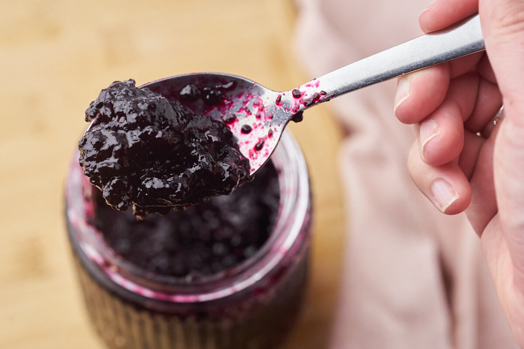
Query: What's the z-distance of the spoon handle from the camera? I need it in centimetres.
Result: 25 centimetres
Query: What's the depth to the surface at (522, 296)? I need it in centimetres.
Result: 26 centimetres
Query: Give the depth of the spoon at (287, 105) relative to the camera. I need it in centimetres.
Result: 25 centimetres
